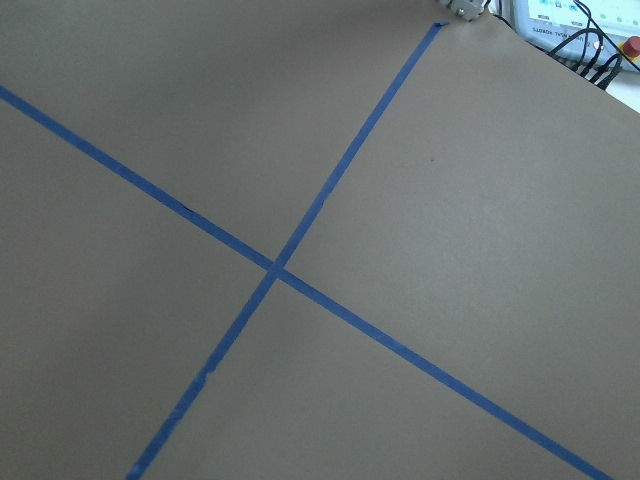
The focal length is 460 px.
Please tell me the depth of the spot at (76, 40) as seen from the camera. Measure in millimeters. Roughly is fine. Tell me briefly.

That's 442 millimetres.

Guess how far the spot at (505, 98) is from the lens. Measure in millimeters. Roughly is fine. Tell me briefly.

I'd estimate 515 millimetres.

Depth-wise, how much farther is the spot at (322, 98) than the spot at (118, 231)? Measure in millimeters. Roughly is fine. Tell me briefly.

My estimate is 79 millimetres.

